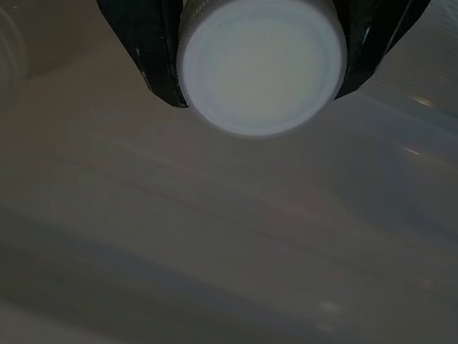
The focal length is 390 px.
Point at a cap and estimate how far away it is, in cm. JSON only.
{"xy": [259, 61], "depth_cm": 7.7}
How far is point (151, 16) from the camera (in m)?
0.07
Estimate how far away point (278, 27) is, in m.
0.07
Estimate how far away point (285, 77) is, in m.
0.08
